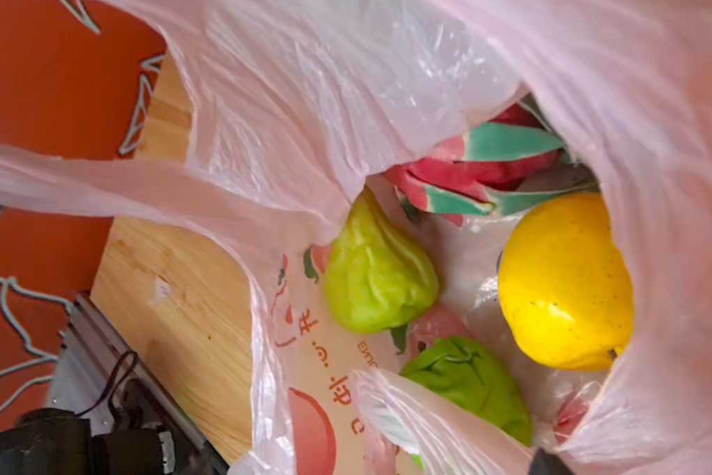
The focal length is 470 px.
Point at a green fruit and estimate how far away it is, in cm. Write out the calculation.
Pixel: (378, 285)
Endpoints: (331, 310), (410, 236)
Span in pixels = sqrt((410 - 331)^2 + (310 - 236)^2) = 108 px
Actual span ≈ 6.2 cm
Distance = focal length * actual span / span in pixels = 470 * 6.2 / 108 = 27.0 cm
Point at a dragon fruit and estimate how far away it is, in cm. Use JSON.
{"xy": [467, 177], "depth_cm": 23.9}
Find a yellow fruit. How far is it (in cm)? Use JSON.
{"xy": [564, 282], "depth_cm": 19.1}
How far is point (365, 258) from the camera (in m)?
0.269
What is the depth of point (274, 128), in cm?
17.8
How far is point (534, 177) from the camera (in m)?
0.243
